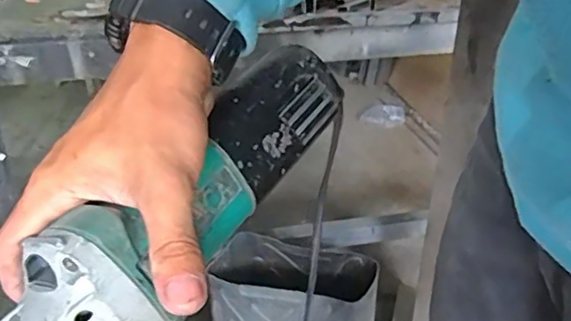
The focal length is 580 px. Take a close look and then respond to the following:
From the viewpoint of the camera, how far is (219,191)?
0.302 meters

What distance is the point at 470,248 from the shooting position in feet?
1.679

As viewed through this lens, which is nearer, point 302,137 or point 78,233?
point 78,233

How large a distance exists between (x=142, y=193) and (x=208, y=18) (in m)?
0.091

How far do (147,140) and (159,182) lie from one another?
2.1cm

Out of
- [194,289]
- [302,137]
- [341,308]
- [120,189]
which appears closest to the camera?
[194,289]

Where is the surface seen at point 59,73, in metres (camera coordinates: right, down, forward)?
(-0.453, -0.168, 1.183)

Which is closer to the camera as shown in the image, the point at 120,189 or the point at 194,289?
the point at 194,289

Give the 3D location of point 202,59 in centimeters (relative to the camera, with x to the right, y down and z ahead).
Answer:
(-4.0, -4.7, 28.7)

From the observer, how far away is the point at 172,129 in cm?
26.7

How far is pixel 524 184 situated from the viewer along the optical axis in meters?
0.368

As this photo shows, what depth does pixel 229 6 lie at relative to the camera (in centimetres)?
29.1

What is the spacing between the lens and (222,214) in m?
0.303

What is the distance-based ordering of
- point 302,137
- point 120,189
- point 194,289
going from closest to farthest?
point 194,289
point 120,189
point 302,137

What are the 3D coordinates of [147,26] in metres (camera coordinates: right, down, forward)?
(-0.065, -0.061, 0.281)

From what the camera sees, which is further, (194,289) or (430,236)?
(430,236)

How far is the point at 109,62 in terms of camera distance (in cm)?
119.9

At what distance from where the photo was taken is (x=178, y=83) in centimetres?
27.6

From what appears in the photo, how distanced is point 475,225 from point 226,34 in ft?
1.030

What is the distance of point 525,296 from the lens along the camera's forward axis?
19.82 inches

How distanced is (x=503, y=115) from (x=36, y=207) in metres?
0.329

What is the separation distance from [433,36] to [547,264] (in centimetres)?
95.5

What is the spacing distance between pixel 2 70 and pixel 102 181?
1005 mm
